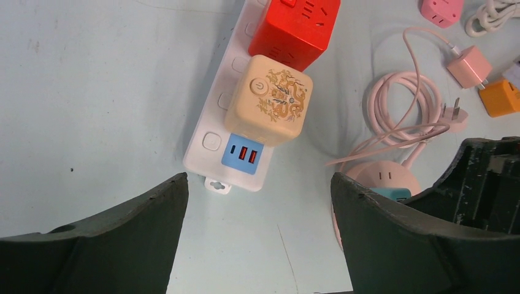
If a tool sweeps the red cube @ [291, 38] leftward in the camera image, does the red cube @ [291, 38] get closer to the white power strip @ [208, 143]?
yes
Suppose I flip the picture like a mirror. Where does the white power strip land relative to the red cube @ [291, 38]: right or left?
right
